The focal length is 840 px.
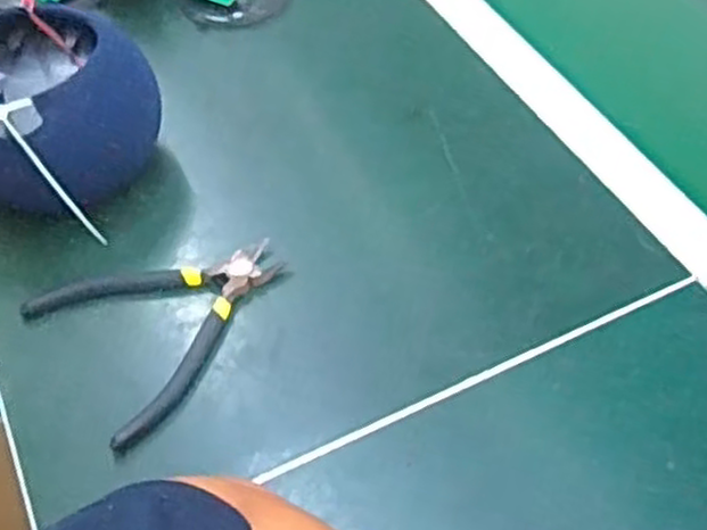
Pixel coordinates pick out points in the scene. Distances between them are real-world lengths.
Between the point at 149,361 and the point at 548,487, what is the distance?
0.230 m

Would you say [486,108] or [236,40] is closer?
[486,108]

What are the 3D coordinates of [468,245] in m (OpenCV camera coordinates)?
(0.074, -0.013, 0.544)

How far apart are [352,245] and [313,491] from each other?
0.170m

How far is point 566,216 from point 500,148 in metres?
0.075

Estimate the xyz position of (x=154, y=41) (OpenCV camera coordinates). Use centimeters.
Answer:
(-16.0, -18.0, 68.2)

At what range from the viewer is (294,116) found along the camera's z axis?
2.025 ft

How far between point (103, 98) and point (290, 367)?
0.677ft

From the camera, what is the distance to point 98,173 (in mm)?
539

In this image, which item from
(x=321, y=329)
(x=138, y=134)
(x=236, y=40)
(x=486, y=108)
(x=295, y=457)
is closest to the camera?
(x=295, y=457)

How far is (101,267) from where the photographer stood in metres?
0.524

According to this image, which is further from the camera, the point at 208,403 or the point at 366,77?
the point at 366,77

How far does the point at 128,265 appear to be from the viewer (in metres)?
0.526

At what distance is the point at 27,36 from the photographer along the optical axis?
0.552 metres

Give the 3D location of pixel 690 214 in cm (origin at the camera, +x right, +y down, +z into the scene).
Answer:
(23.3, -3.5, 57.8)

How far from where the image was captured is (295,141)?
23.62 inches

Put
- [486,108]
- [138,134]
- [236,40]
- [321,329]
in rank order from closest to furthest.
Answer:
[321,329] → [138,134] → [486,108] → [236,40]

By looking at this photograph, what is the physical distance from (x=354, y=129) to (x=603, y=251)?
0.645ft

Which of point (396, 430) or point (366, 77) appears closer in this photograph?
point (396, 430)

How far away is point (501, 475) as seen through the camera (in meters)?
0.436

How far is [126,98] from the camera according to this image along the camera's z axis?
1.776 ft

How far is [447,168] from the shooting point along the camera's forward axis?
587mm

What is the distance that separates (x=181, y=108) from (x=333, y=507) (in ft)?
1.078
